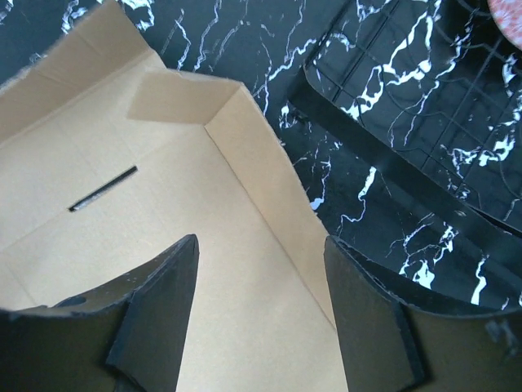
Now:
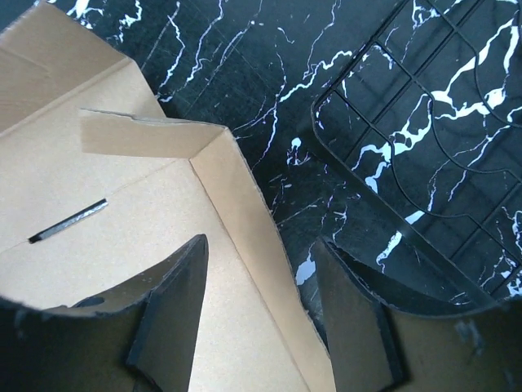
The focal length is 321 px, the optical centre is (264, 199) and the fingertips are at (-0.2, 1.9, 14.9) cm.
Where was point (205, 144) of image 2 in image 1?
[222, 105]
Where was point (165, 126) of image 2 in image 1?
[201, 82]
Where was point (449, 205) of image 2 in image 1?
[405, 147]
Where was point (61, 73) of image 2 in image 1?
[107, 58]
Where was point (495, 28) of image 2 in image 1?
[415, 19]
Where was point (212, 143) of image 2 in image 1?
[229, 101]
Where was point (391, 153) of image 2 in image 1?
[358, 111]
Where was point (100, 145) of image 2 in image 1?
[144, 108]
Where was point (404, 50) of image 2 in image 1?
[355, 37]
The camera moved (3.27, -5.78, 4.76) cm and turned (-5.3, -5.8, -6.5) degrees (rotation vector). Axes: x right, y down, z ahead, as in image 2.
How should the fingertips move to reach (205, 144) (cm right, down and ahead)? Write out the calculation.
In image 1: (222, 105)
Lens distortion: small
With the camera's turn undone = (222, 105) rotated by (5.3, 5.8, 6.5) degrees = (267, 70)
Disparity in y = 70 - 144 = -74 px
Pixels from centre = 70 - 199 = -129 px
Depth = (focal length · move down - pixels from centre · move ahead) / disparity = (321 · (-5.78) - (-129) · 4.76) / (-74) = (-1855.38 - (-614.04)) / (-74) = -1241.34 / (-74) = 16.8 cm
Right of the camera = (x - centre x) · depth / focal length = (205 - 264) · 16.8 / 321 = -3.1 cm
Down from the camera = (y - centre y) · depth / focal length = (144 - 199) · 16.8 / 321 = -2.9 cm
From the fingertips = (right, down, depth) - fingertips = (-3.1, -2.9, 16.8) - (-0.2, 1.9, 14.9) = (-2.9, -4.8, 1.9) cm
Would the fingertips close on that exact spot? no
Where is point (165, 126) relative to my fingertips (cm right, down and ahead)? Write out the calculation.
In image 1: (201, 82)
Lens distortion: small
With the camera's turn undone = (201, 82) rotated by (5.3, 5.8, 6.5) degrees = (248, 44)
Disparity in x = 248 - 165 = 83 px
Pixels from centre = 248 - 264 = -16 px
Depth = (focal length · move right - pixels from centre · move ahead) / disparity = (321 · 3.27 - (-16) · 4.76) / 83 = (1049.67 - (-76.16)) / 83 = 1125.83 / 83 = 13.6 cm
Right of the camera = (x - centre x) · depth / focal length = (165 - 264) · 13.6 / 321 = -4.2 cm
Down from the camera = (y - centre y) · depth / focal length = (126 - 199) · 13.6 / 321 = -3.1 cm
From the fingertips = (right, down, depth) - fingertips = (-4.2, -3.1, 13.6) - (-0.2, 1.9, 14.9) = (-4.0, -5.0, -1.3) cm
Would the fingertips close on that exact spot? no
